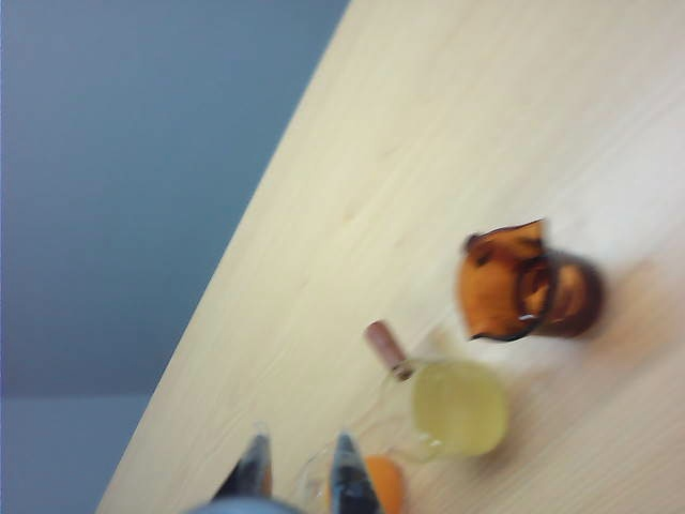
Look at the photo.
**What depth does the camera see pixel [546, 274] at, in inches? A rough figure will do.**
Roughly 11 in from the viewpoint.

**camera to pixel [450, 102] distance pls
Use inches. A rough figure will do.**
That's 15 in.

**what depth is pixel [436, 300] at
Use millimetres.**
Maybe 367 mm.

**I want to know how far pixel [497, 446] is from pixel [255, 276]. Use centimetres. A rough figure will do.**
About 38 cm.

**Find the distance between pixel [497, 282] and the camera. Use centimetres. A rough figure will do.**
It's 28 cm away.

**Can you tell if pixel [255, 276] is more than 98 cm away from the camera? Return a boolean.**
False

